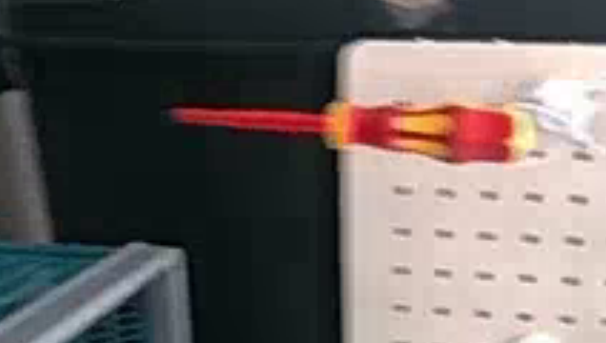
the depth at the surface at [287, 7]? Report lengths in inches. about 17.9 inches
the depth at the surface at [175, 101]? Report lengths in inches. about 19.3 inches
the depth at the surface at [601, 252]? Report lengths in inches. about 15.1 inches
the depth at the surface at [373, 312]? Report lengths in inches. about 17.4 inches
the depth at the surface at [292, 118]? Report lengths in inches. about 13.5 inches
the depth at the surface at [41, 341]? Report lengths in inches. about 12.5 inches
Is the surface at [333, 1] more distant from the camera than 30 inches? Write 1 for yes and 0 for no. 0
